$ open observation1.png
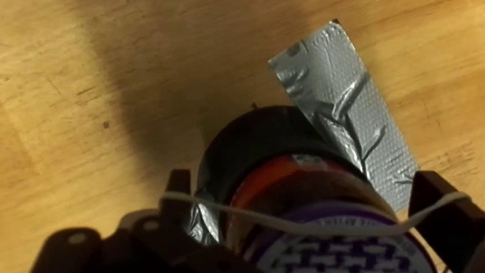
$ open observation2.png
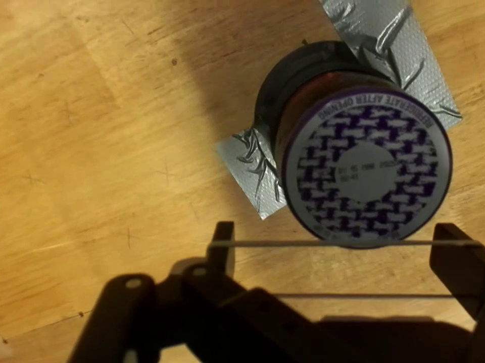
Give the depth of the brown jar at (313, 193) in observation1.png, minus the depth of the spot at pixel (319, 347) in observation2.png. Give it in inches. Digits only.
3.1
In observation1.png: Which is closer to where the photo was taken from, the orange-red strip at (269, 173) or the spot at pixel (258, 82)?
orange-red strip at (269, 173)
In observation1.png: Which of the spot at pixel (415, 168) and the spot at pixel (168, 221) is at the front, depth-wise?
spot at pixel (168, 221)
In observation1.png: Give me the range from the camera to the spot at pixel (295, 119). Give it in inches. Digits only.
9.4
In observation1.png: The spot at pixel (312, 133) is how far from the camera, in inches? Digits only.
9.2
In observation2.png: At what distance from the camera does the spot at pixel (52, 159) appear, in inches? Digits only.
11.9
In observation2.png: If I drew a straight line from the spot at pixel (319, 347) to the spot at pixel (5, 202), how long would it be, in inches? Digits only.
12.9
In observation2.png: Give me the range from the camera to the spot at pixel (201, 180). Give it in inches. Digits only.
11.6
